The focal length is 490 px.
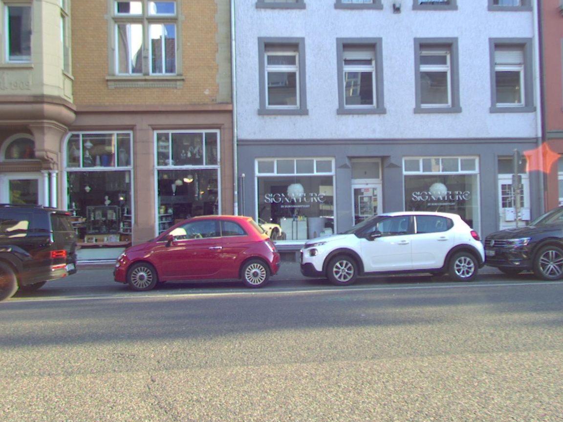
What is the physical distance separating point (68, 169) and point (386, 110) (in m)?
9.35

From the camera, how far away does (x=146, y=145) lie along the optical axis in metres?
14.0

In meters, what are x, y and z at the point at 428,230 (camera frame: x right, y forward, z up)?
(3.50, 11.51, -0.44)

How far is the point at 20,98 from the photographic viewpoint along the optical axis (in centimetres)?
1246

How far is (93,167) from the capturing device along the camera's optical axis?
14260 millimetres

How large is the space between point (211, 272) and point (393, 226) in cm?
441

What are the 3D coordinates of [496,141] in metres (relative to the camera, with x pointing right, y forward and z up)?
(6.48, 14.53, 2.03)

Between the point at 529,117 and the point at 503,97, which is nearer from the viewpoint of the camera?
the point at 529,117

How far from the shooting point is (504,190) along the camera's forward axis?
48.6 ft

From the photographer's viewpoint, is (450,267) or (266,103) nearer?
(450,267)

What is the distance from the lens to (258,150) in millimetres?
14146

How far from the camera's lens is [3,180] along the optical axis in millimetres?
13725

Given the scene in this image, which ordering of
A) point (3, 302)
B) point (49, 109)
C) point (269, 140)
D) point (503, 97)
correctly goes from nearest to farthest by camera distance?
point (3, 302)
point (49, 109)
point (269, 140)
point (503, 97)

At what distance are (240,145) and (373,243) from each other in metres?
5.69

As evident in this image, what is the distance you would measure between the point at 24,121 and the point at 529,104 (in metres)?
14.4

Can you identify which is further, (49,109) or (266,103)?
(266,103)

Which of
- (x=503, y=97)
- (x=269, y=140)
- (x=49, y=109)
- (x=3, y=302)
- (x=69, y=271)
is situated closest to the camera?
(x=3, y=302)

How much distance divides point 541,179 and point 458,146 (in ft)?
8.82

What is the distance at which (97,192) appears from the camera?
24.7m

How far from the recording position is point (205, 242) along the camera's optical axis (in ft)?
32.6

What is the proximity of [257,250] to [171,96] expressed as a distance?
6.27 meters

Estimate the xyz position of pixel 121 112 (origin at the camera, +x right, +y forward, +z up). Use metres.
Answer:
(-4.54, 13.87, 2.72)

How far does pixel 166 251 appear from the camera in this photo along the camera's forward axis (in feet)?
32.5
